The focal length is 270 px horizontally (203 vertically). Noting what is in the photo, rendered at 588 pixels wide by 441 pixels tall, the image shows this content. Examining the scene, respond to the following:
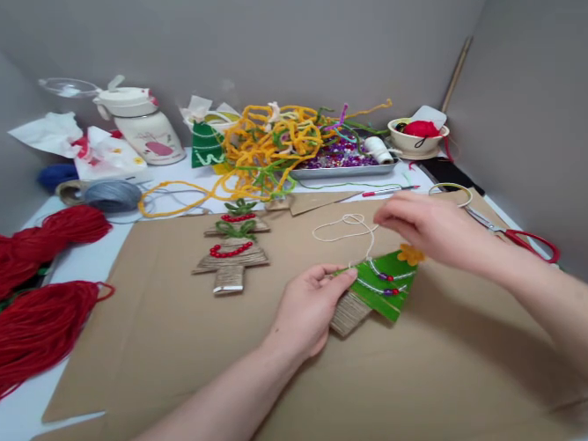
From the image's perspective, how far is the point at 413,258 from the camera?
31.1cm

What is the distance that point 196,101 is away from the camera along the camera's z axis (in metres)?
0.54

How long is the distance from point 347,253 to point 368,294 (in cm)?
9.9

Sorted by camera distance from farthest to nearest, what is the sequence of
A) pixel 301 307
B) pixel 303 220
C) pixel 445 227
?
pixel 303 220, pixel 301 307, pixel 445 227

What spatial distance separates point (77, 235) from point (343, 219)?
1.246 ft

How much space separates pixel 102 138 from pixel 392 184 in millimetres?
513

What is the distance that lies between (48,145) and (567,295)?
0.74 m

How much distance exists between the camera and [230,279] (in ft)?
1.25

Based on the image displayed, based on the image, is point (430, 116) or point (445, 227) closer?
point (445, 227)

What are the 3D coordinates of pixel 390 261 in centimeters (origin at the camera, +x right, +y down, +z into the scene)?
(11.7, 6.6, 32.1)

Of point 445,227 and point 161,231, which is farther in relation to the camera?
point 161,231

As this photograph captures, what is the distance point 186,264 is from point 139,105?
14.69 inches

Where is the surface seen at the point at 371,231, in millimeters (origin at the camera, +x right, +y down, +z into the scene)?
(124, 24, 426)

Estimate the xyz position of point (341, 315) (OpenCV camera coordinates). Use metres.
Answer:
(0.056, 0.138, 0.316)

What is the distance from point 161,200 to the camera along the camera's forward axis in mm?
525

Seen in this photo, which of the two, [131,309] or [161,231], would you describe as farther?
[161,231]

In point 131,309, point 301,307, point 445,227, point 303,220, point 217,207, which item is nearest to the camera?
point 445,227

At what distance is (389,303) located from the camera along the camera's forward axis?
1.028 feet

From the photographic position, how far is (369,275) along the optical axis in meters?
0.32

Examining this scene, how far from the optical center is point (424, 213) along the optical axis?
0.23 metres

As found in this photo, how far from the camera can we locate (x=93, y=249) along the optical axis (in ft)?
1.53

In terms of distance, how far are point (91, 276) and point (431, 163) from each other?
63.6cm

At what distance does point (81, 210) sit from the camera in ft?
1.60
